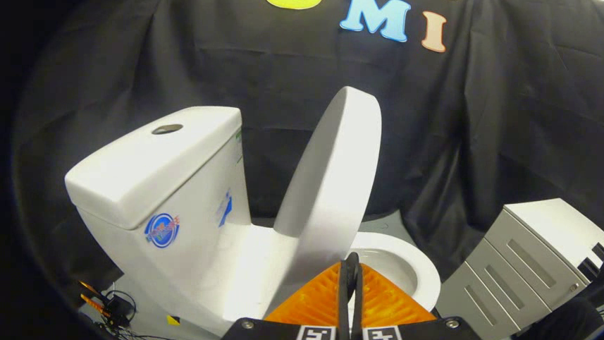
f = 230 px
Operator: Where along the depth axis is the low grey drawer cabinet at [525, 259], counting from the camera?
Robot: 11.3 in.
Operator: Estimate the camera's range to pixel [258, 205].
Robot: 43.8 in.
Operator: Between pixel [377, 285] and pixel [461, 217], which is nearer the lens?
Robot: Pixel [377, 285].
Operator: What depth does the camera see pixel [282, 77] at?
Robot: 34.6 in.
